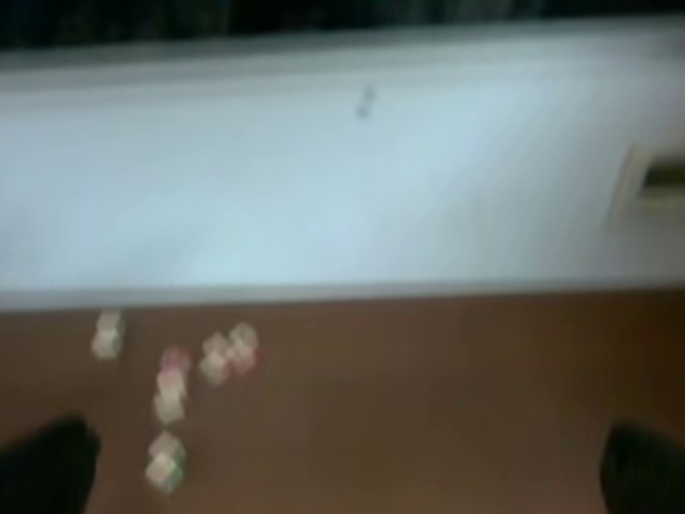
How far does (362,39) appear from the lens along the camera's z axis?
0.588 m

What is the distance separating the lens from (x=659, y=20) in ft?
1.895

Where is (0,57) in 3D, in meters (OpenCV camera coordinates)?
(-0.407, -0.237, 0.621)

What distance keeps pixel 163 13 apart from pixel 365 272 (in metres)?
0.464

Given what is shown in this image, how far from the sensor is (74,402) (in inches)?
29.08

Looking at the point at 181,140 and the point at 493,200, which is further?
the point at 493,200

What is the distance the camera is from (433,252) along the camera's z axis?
2.687 ft

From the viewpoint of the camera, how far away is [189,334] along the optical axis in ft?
2.678

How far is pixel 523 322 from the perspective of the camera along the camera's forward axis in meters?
0.795

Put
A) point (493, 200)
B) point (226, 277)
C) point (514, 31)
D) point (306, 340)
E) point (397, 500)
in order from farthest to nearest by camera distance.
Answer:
1. point (226, 277)
2. point (306, 340)
3. point (493, 200)
4. point (397, 500)
5. point (514, 31)

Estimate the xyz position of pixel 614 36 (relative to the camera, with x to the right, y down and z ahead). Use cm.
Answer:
(29.7, -24.1, 56.8)

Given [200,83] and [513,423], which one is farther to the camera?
[513,423]

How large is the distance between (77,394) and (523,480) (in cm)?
60.7

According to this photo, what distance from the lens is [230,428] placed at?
2.288 feet

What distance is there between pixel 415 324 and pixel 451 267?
11.2 cm

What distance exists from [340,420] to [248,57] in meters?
0.464

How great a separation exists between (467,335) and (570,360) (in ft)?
0.474

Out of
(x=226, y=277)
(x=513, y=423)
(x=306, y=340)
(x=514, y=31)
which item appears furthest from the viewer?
(x=226, y=277)

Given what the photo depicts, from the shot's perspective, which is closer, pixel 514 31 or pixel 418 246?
pixel 514 31

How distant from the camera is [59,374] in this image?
0.775m

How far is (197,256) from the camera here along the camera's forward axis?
0.833 meters

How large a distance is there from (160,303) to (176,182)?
232mm

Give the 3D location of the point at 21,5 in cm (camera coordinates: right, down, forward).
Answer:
(-36.2, -28.4, 58.8)
